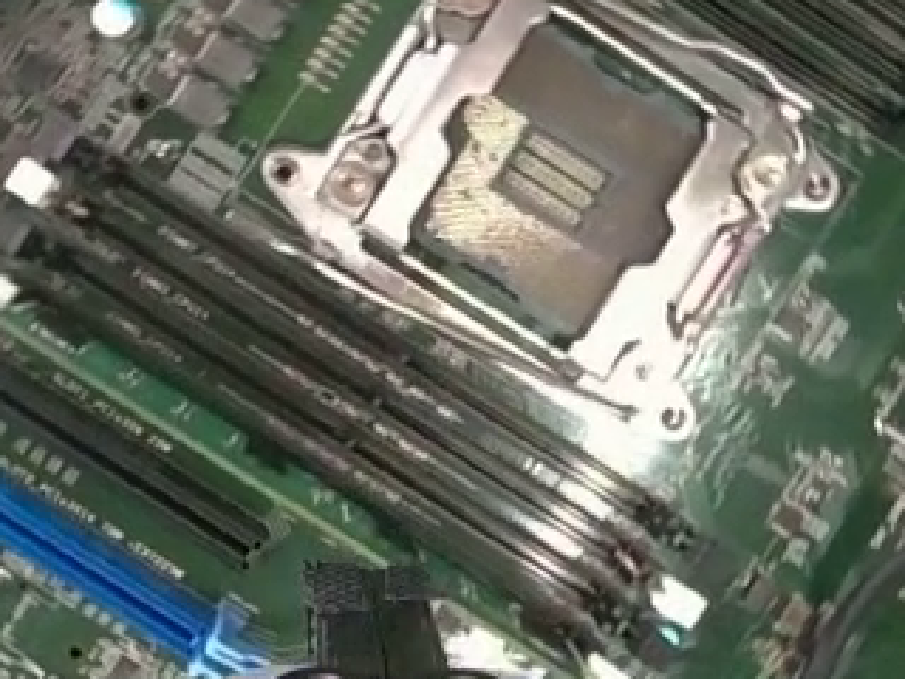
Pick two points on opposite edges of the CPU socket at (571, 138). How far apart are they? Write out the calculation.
True size ≈ 7.8 cm
Endpoints: (462, 343), (639, 11)
Size in pixels = √((639 − 462)² + (343 − 11)²) = 376 px
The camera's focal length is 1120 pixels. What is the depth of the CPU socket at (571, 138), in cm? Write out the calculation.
Distance from the camera = focal length × true size / size in pixels = 1120 × 7.8 / 376 = 23.2 cm
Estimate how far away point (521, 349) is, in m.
0.230
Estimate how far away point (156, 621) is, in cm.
22.1
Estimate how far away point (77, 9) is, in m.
0.231
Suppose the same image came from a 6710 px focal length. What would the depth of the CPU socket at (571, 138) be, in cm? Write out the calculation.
Distance from the camera = focal length × true size / size in pixels = 6710 × 7.8 / 376 = 139.2 cm
